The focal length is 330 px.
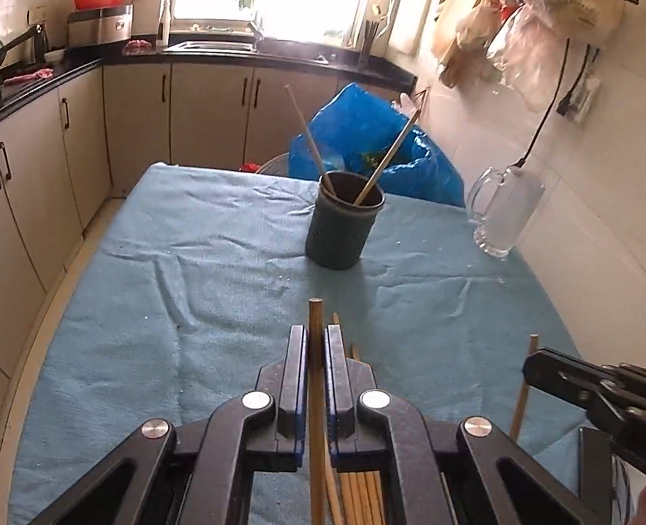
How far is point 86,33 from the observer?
859 mm

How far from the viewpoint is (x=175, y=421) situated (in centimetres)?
23.4

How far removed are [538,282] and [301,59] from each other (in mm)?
1336

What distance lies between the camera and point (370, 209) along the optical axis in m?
0.361

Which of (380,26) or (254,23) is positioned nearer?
(254,23)

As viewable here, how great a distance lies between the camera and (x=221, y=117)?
1.309 m

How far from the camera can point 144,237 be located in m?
0.378

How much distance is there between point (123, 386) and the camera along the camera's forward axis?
9.42 inches

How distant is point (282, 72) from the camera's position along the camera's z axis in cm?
120.6

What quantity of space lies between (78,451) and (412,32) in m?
1.715

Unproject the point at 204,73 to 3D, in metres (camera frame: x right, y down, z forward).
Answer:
(-0.500, -0.793, 1.155)

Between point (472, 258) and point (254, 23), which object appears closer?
point (472, 258)

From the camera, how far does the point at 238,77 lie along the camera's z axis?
119.3 centimetres

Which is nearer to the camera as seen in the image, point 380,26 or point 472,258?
point 472,258

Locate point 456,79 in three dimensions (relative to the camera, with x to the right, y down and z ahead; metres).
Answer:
(0.455, -0.612, 0.915)

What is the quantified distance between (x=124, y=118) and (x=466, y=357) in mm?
1601

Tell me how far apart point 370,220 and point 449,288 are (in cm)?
16.4

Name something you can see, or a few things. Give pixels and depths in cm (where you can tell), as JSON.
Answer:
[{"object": "blue plastic bag", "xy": [373, 145], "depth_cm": 82.7}, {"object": "glass mug", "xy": [506, 214]}, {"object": "dark utensil holder", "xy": [344, 227], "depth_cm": 37.4}, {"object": "blue tablecloth", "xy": [223, 289], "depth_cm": 35.3}]
